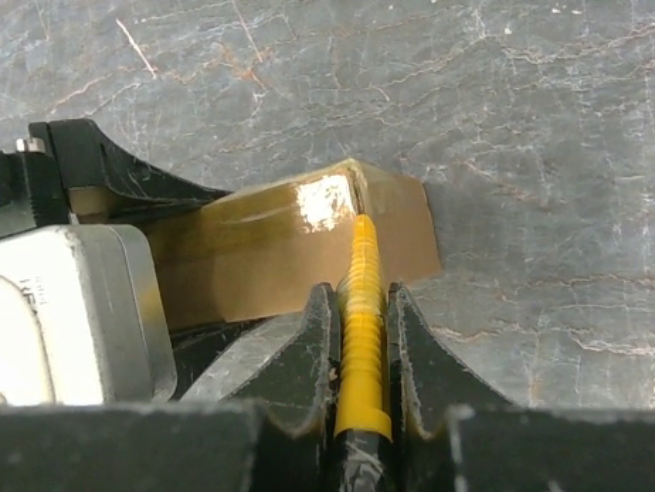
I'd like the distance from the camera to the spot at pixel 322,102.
33cm.
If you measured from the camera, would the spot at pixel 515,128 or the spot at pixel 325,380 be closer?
The spot at pixel 325,380.
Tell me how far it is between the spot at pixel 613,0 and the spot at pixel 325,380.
27cm.
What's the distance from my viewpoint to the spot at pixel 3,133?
47cm.
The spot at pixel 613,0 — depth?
26cm.
